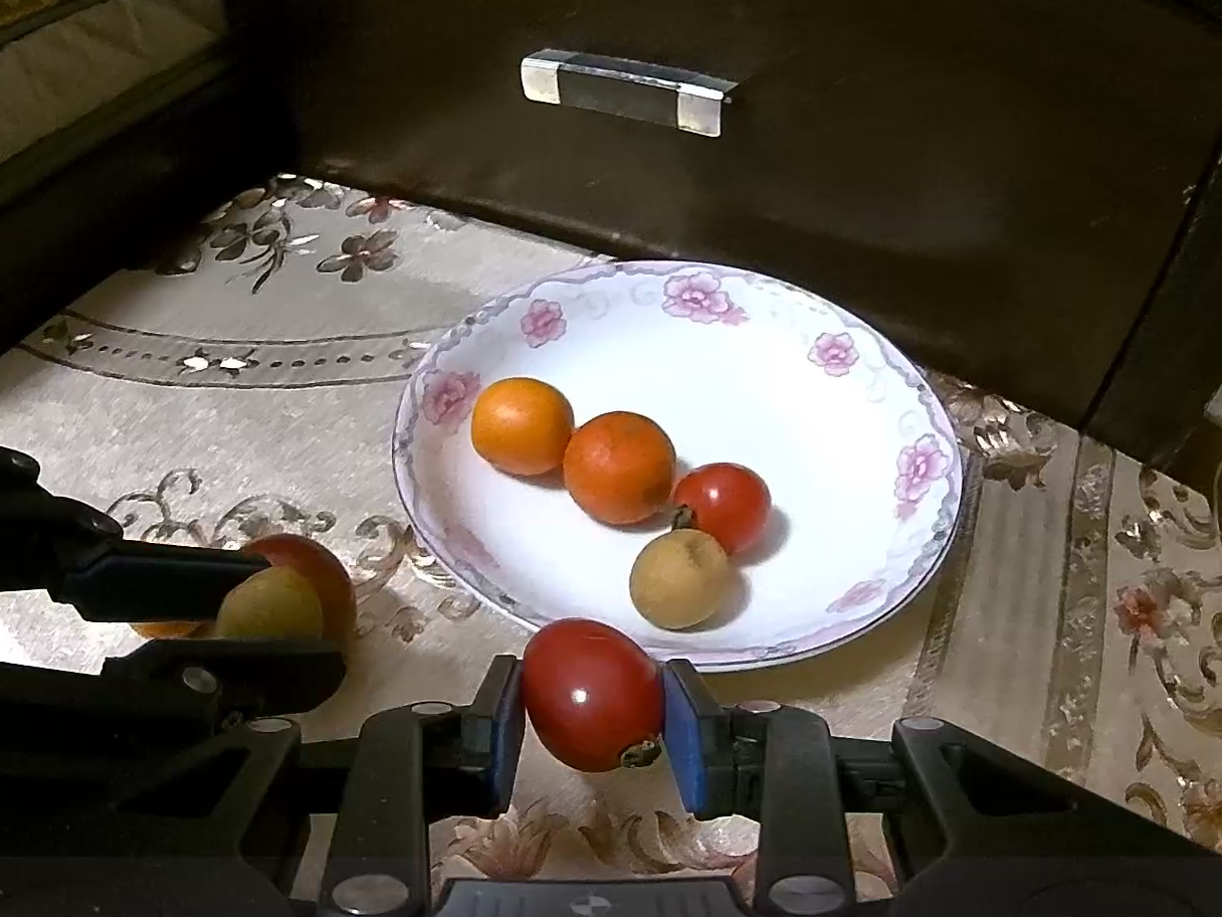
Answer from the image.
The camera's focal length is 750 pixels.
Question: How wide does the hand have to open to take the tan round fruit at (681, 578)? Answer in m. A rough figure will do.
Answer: 0.03 metres.

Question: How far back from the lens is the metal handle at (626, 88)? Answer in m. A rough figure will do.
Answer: 0.26 metres.

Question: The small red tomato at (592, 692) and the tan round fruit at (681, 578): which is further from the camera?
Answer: The tan round fruit.

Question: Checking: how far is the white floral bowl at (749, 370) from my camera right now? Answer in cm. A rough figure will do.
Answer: 28 centimetres.

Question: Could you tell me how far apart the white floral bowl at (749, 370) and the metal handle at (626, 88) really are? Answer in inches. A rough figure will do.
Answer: 5 inches.

